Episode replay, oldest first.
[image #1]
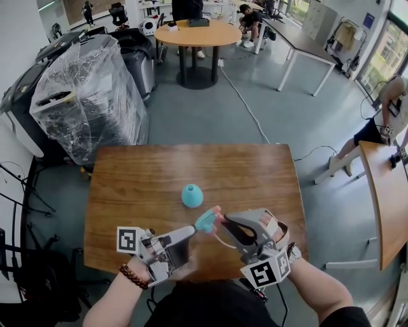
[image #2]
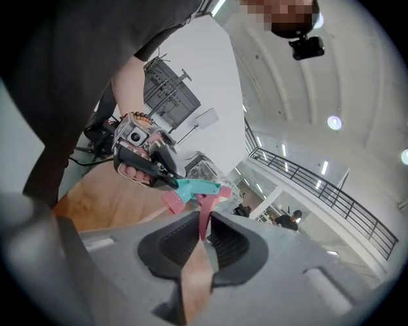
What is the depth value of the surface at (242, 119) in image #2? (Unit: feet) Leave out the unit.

7.6

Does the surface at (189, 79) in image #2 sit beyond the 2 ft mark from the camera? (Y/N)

Y

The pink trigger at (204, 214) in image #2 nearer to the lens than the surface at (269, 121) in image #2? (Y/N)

Y

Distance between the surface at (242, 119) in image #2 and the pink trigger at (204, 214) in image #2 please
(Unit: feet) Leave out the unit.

8.9

